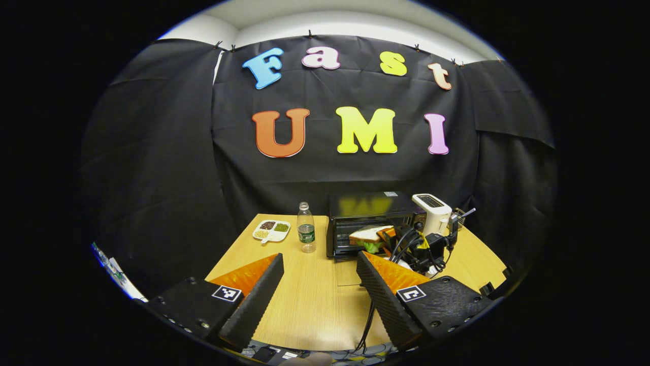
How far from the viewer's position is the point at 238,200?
2.828 feet

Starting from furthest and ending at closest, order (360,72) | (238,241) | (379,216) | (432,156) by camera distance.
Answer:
(432,156) > (360,72) > (238,241) > (379,216)

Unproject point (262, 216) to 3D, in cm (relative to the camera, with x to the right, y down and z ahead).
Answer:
(-31.7, 17.7, 78.7)

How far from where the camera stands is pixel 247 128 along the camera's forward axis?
2.447ft

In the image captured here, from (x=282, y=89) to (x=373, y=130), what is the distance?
1.814 ft

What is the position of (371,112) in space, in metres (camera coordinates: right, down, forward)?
(0.261, -0.456, 0.762)

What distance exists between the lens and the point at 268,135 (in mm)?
771

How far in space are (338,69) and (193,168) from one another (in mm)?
968

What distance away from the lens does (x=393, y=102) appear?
29.36 inches

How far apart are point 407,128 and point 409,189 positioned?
40.3 centimetres

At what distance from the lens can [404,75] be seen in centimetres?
68.1

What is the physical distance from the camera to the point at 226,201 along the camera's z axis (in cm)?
82.4

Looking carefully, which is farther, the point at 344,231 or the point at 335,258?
the point at 344,231

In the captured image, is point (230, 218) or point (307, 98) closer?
point (307, 98)

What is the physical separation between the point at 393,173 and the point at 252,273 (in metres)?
0.881

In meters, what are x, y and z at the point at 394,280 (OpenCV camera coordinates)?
(0.052, 0.077, 0.091)

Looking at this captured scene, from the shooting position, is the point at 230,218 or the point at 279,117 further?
the point at 230,218

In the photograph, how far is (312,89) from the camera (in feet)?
2.323

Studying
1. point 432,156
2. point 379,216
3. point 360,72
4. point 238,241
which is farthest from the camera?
point 432,156

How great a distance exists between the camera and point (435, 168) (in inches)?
32.63

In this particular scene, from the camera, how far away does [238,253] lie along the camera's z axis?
1.616 feet

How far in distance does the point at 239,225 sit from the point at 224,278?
962mm

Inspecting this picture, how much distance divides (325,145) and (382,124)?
342mm
